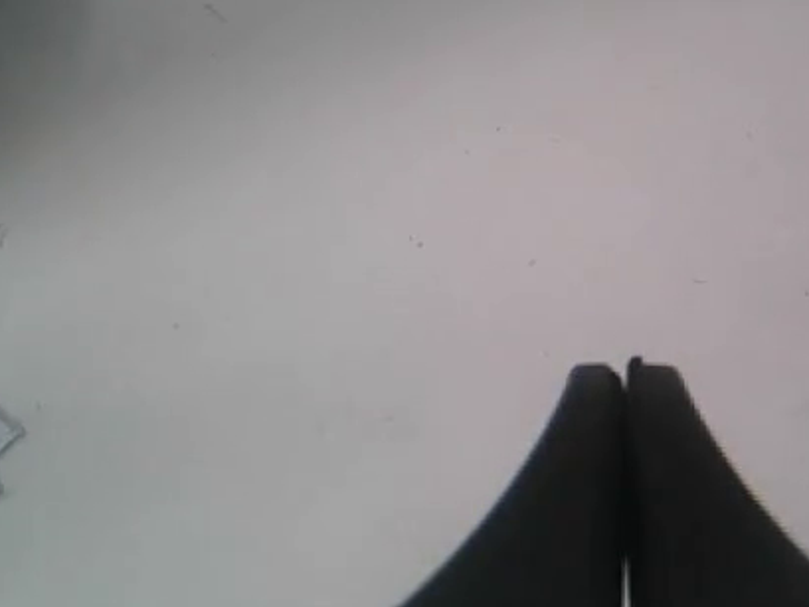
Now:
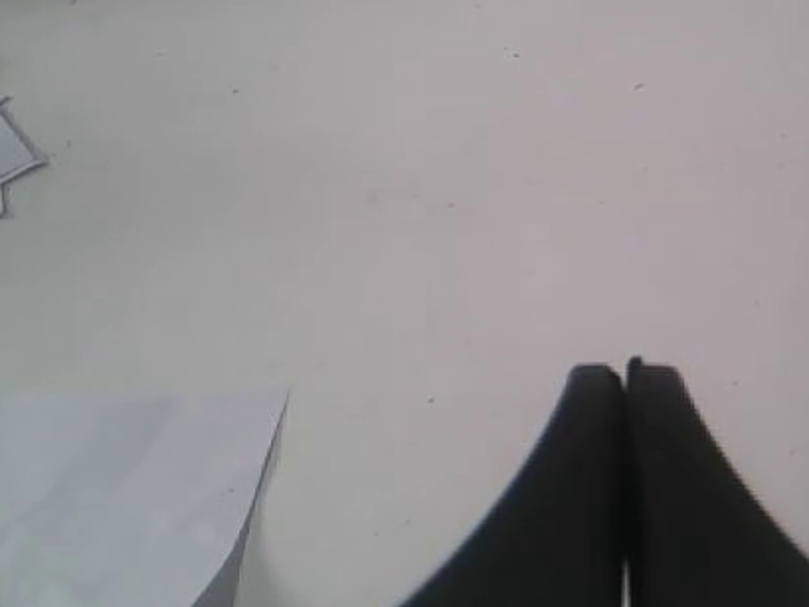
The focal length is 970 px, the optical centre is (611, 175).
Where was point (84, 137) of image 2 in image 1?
[49, 399]
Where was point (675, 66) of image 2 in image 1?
[558, 236]
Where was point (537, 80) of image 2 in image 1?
[440, 269]
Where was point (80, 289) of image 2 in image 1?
[86, 561]
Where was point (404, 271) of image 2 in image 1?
[359, 496]
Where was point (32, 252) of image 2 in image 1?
[35, 529]
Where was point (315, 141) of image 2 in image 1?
[257, 369]
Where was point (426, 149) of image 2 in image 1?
[356, 362]
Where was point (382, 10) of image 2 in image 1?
[290, 210]
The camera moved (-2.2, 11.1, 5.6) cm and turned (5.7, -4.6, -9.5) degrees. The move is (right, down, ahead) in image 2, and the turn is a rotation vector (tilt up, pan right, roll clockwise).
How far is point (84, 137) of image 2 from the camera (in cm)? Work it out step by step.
In image 1: (49, 399)
Lens distortion: small
With the camera's turn undone = (49, 399) rotated by (-5.7, 4.6, 9.5) degrees = (101, 402)
Parallax in y = 402 - 137 = 265 px
Pixels from centre = 402 - 175 = 227 px
Depth = (focal length * move down - pixels from centre * move ahead) / parallax = (970 * 11.1 - 227 * 5.6) / 265 = (10767 - 1271.2) / 265 = 9495.8 / 265 = 35.8 cm
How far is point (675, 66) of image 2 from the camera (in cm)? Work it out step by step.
In image 1: (558, 236)
Lens distortion: small
With the camera's turn undone = (558, 236) rotated by (-5.7, 4.6, 9.5) degrees = (618, 330)
Parallax in y = 330 - 66 = 264 px
Pixels from centre = 330 - 175 = 155 px
Depth = (focal length * move down - pixels from centre * move ahead) / parallax = (970 * 11.1 - 155 * 5.6) / 264 = (10767 - 868) / 264 = 9899 / 264 = 37.5 cm
